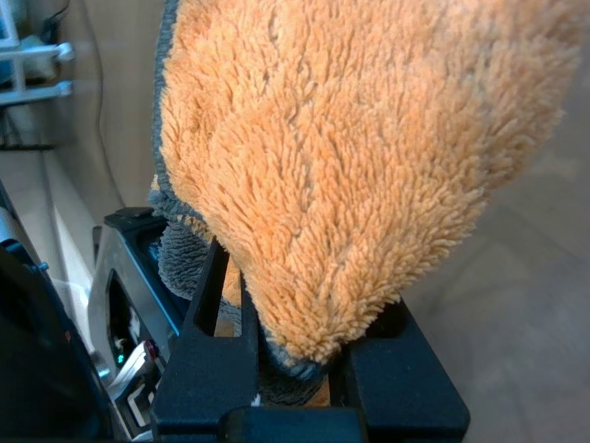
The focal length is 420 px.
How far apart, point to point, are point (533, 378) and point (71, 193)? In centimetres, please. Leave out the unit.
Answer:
159.3
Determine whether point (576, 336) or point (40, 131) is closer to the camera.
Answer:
point (576, 336)
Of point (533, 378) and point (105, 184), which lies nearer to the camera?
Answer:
point (533, 378)
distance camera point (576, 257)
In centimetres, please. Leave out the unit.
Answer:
34.5
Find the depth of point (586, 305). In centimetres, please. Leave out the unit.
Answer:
35.0
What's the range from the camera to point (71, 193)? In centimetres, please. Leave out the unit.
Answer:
153.0
